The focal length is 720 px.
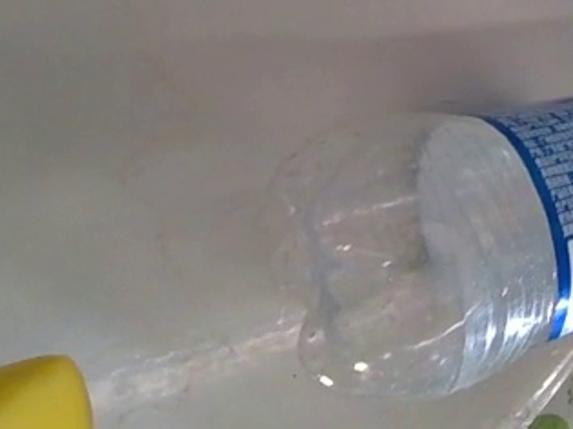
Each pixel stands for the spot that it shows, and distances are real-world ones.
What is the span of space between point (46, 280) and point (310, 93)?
7.5cm

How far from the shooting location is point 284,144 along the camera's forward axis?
182mm

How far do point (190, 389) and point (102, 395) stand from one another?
2.0 cm

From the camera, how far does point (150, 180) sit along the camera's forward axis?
0.176 m

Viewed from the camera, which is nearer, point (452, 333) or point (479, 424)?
point (452, 333)

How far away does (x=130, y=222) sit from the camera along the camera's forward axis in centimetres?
17.6

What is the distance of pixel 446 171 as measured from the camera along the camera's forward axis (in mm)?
144

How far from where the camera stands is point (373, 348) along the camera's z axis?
0.464ft

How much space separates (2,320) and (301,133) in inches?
3.14

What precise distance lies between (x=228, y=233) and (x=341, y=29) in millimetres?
59

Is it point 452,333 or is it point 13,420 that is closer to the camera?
point 13,420

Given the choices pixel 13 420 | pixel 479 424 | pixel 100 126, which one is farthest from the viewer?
pixel 479 424

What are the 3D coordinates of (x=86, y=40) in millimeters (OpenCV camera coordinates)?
(-45, -39, 166)

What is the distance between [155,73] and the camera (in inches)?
6.73

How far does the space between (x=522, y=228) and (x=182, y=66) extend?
8.8 cm

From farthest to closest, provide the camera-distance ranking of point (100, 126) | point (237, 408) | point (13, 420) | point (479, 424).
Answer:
point (479, 424) > point (237, 408) > point (100, 126) > point (13, 420)

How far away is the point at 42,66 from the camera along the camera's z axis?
164 mm

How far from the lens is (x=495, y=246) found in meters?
0.136

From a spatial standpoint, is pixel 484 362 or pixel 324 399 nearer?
pixel 484 362

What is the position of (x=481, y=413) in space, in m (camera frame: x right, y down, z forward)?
(0.058, 0.059, 0.214)

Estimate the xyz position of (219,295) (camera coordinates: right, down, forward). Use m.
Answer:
(-0.016, 0.020, 0.185)

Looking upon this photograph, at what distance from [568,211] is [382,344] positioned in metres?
0.047

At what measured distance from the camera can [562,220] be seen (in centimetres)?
14.2
